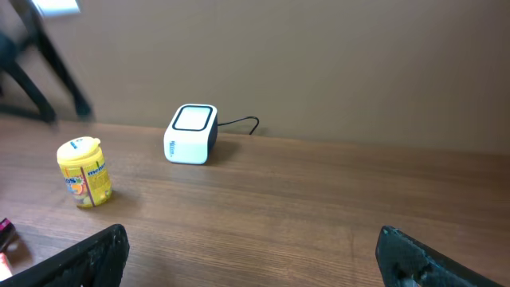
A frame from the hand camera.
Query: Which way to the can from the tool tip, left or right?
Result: left
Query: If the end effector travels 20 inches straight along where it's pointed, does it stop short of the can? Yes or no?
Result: no
